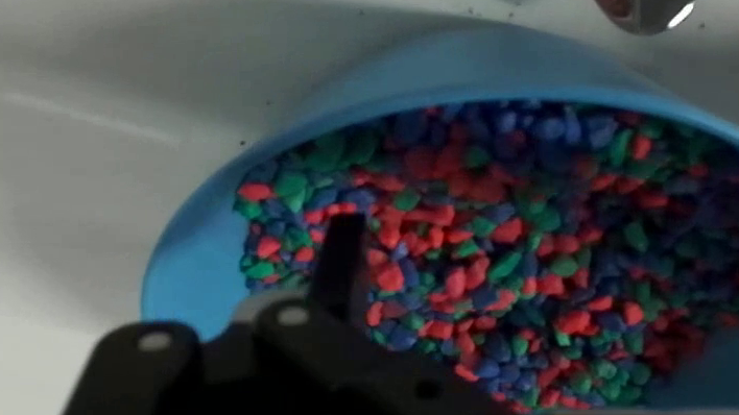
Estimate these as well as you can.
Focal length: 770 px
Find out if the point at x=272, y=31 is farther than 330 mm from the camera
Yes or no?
No.
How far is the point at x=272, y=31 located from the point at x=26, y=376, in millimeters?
About 213 mm.
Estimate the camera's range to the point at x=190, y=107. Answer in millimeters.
About 228 mm.
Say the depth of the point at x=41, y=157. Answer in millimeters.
About 245 mm.
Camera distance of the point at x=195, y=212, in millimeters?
About 168 mm.
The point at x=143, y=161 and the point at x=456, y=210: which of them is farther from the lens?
The point at x=143, y=161.
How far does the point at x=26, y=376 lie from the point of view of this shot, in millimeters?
About 340 mm.
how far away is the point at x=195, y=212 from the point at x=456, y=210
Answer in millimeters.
About 70 mm.
